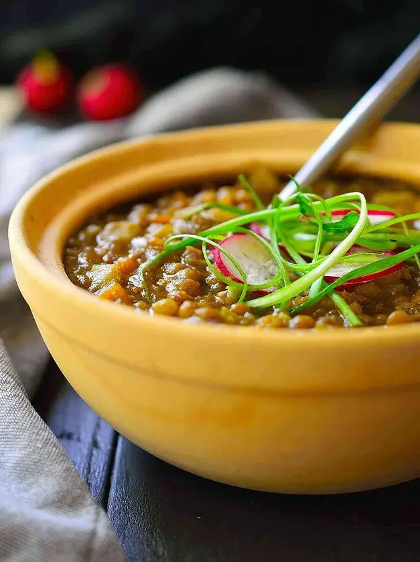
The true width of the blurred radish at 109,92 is 0.028 metres.
